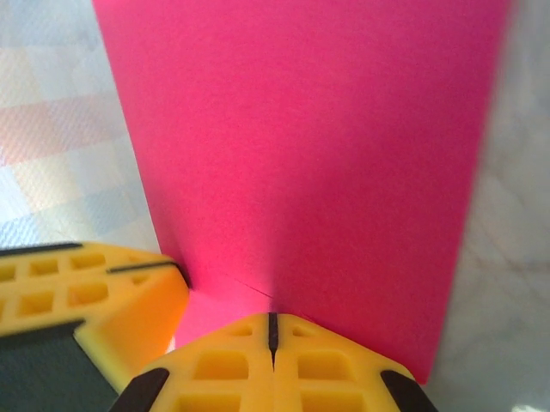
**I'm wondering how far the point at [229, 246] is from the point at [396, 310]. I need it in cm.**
about 4.6 centimetres

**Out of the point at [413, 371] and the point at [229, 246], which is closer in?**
the point at [413, 371]

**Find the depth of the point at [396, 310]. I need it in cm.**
about 6.6 centimetres

